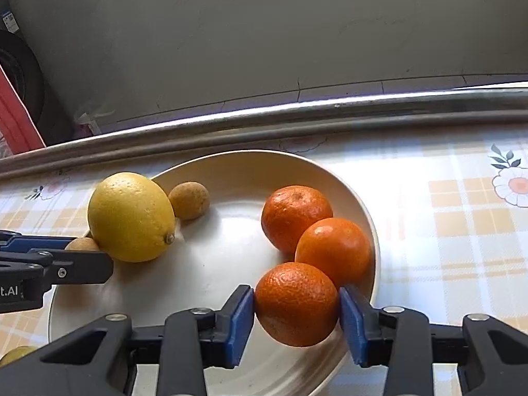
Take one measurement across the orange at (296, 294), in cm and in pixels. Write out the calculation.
Actual size ≈ 3.0 cm
Opposite edges: (296, 263), (296, 346)
Apparent size = 346 - 263 = 83 px
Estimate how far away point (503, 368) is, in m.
0.06
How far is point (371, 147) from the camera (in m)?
0.28
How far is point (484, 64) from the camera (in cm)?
117.8
